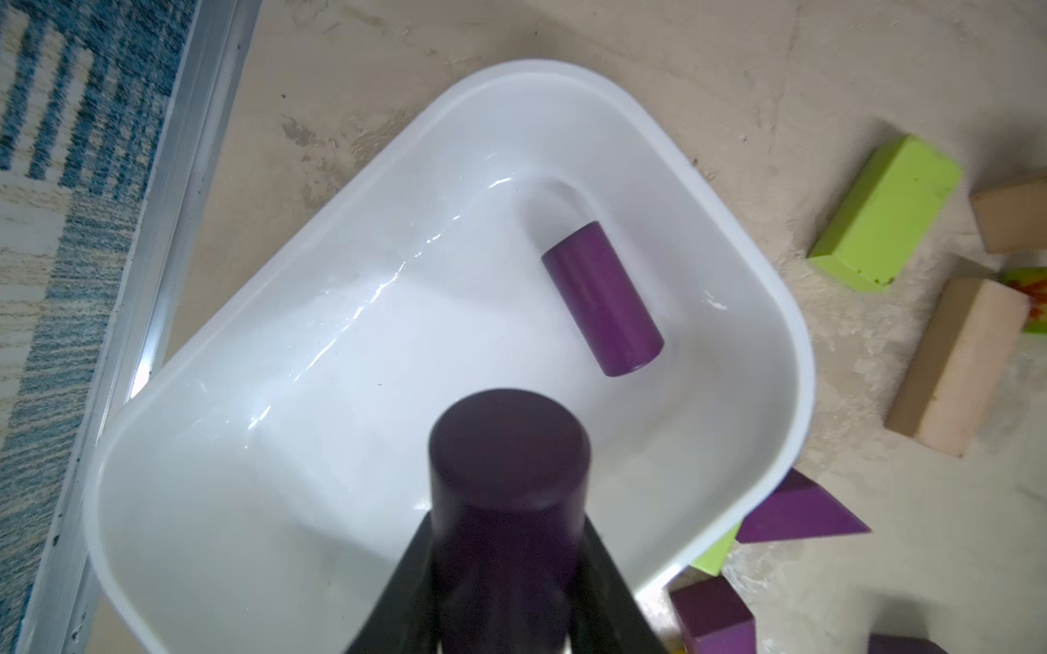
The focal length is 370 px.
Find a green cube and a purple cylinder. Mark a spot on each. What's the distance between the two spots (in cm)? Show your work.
Green cube: pixel (896, 198), depth ≈ 16.3 cm
Purple cylinder: pixel (590, 278), depth ≈ 15.3 cm
Gap in the image plane ≈ 14.3 cm
Depth gap = 16.3 − 15.3 = 1.0 cm
Total distance = √(gap in the image plane² + depth gap²) = √(14.3² + 1.0²) = 14.3 cm
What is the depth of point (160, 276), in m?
0.22
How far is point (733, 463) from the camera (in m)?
0.13
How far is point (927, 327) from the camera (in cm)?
17.8
